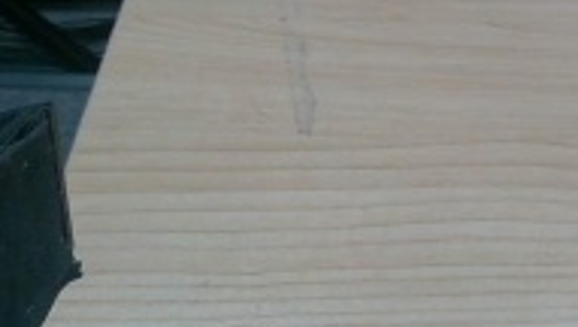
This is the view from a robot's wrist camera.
Prompt: Say the depth of the spot at column 403, row 237.
Response: approximately 19.8 centimetres

Prompt: Not the pixel distance, the real one: how far is the spot at column 143, row 158 from the spot at column 258, row 177?
Response: approximately 3.9 centimetres

Prompt: Measure the straight-line distance from the spot at column 192, row 28 to the spot at column 470, row 243.
Response: approximately 16.5 centimetres

Prompt: which of the spot at column 192, row 28 and the spot at column 549, row 134 does the camera see from farther away
Response: the spot at column 192, row 28

Prompt: Depth to the spot at column 470, row 243, please.
Response: approximately 19.6 centimetres

